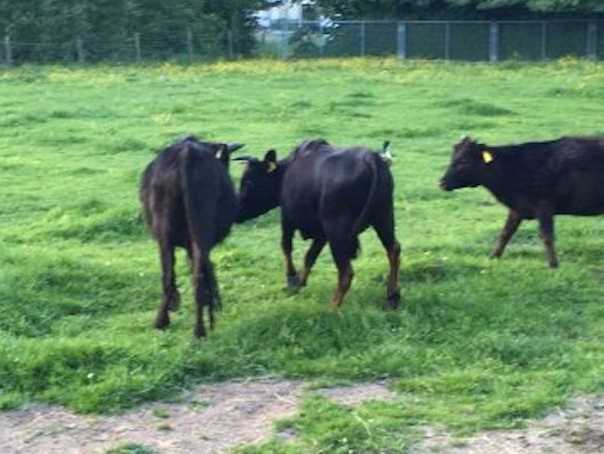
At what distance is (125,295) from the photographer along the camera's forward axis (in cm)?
817

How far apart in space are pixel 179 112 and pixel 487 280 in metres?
12.5

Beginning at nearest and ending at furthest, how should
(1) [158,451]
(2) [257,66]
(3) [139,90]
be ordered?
(1) [158,451], (3) [139,90], (2) [257,66]

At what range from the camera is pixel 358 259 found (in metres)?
9.36

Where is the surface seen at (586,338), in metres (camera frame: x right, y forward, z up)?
(1.88, 7.26, -0.74)

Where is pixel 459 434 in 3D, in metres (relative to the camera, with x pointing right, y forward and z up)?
(0.80, 5.58, -1.05)

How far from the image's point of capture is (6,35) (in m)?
36.9

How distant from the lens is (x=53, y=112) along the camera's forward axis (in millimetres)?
20104

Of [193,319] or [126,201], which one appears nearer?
[193,319]

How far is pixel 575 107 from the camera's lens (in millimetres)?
20993

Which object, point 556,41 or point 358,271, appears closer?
point 358,271

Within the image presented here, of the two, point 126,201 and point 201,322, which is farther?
point 126,201

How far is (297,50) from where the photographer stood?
144 ft

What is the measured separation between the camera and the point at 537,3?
1610 inches

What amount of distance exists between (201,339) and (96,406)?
3.67ft

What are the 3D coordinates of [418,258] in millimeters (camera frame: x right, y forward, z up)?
(975, 9161, -260)

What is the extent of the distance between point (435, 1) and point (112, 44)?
12.9m

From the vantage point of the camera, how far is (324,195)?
7.64 metres

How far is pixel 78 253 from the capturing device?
950 centimetres

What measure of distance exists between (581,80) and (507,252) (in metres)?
19.3

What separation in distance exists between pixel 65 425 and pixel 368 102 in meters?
17.1

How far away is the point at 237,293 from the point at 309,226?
29.5 inches

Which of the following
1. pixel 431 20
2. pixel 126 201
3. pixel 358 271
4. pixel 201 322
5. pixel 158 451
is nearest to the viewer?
pixel 158 451
